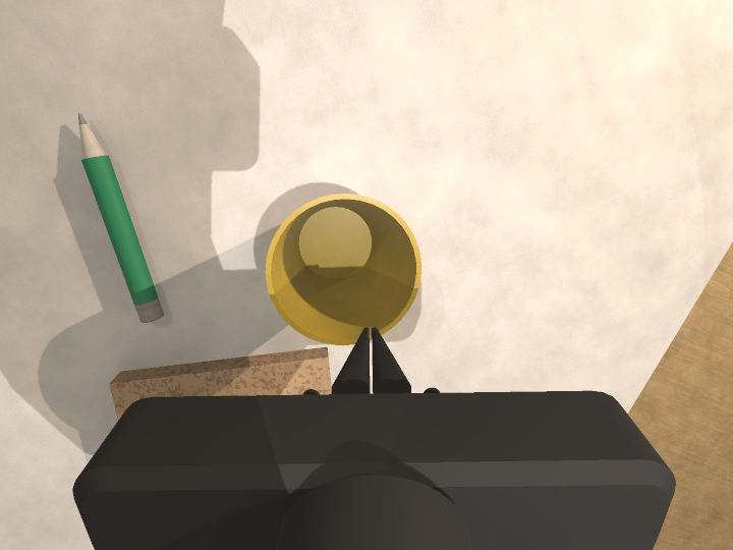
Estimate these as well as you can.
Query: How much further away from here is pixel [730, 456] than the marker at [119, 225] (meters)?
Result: Estimated 1.246m.
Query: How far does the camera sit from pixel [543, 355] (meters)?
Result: I'd estimate 0.395m.
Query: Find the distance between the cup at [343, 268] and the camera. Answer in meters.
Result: 0.349m, roughly.
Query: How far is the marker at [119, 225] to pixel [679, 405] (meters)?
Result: Approximately 1.738m.
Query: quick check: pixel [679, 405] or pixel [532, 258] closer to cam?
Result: Pixel [532, 258] is nearer.
